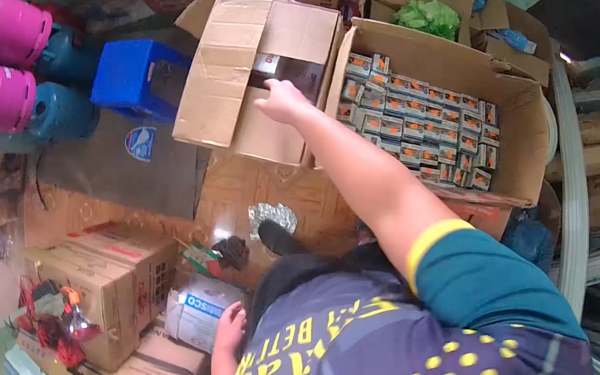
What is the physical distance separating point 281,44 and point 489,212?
2.890ft

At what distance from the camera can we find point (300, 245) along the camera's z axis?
4.735ft

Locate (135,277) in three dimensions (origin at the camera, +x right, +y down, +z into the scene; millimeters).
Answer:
(-673, 362, 1024)

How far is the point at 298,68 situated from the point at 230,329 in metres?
0.744

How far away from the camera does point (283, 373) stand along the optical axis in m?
0.259

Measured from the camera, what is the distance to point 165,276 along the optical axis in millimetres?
1319

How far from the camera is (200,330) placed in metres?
1.116

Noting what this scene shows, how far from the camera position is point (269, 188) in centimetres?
145.8

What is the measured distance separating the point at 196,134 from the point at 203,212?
34.13 inches

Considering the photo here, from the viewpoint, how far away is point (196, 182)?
1443 mm

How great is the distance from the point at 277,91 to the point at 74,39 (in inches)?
53.40

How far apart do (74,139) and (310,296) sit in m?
1.772

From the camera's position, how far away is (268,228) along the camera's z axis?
1.440 m

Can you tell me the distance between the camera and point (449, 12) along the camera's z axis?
933mm

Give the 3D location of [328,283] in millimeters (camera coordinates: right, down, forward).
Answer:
(44, 145, 424)

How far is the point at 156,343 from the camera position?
3.658 feet

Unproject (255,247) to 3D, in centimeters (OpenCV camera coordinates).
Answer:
(-22.4, 30.4, 144.8)

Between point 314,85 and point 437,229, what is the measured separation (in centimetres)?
67.9
